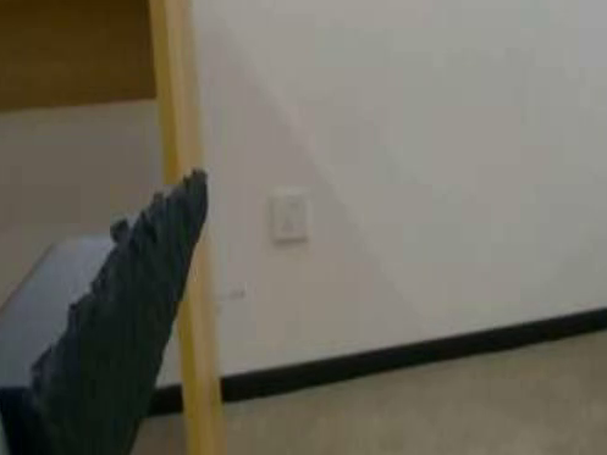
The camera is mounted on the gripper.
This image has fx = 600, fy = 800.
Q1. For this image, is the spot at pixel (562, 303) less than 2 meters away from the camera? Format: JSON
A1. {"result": true}

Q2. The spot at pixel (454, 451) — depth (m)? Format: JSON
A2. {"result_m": 1.11}

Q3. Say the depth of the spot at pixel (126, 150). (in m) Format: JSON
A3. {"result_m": 1.42}

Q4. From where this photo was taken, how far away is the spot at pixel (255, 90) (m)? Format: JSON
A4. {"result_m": 1.41}

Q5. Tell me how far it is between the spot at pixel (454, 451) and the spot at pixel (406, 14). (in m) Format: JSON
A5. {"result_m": 0.77}

